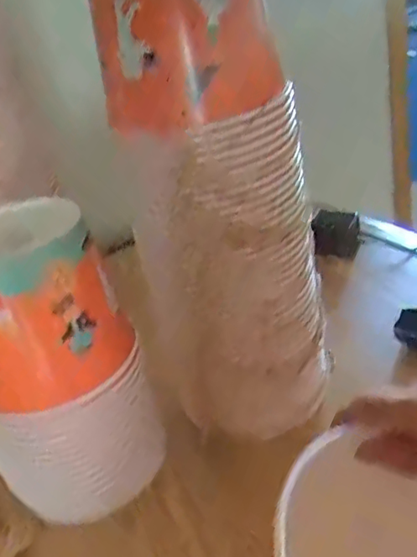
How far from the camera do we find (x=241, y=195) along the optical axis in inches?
17.78

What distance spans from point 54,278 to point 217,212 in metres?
0.139

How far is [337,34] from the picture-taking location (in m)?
0.693

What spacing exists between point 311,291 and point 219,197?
0.536 ft

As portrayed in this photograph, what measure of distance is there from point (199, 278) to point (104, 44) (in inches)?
8.17

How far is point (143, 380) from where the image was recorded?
55.8 centimetres

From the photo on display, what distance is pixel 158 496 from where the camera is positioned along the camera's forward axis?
544mm

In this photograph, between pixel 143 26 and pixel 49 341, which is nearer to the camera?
pixel 143 26

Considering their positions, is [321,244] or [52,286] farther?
[321,244]

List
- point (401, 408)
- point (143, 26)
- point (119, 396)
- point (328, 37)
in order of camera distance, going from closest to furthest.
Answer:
point (401, 408), point (143, 26), point (119, 396), point (328, 37)

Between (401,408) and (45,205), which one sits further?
(45,205)

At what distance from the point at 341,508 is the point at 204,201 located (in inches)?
9.78

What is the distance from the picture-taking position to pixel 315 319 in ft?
1.900

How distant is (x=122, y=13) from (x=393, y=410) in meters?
0.330

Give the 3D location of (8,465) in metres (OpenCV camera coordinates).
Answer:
(-0.186, 0.173, 0.541)

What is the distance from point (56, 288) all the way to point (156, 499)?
225mm

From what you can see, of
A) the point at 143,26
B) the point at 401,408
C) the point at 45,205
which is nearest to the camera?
the point at 401,408

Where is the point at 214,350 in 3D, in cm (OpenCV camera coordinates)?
(0.5, 6.7, 53.5)

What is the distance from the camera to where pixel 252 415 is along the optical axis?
55.6 cm

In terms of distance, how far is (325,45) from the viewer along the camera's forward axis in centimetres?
74.7

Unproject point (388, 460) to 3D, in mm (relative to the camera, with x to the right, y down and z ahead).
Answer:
(101, 102, 330)

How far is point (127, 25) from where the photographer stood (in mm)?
419

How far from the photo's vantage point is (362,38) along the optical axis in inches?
25.13
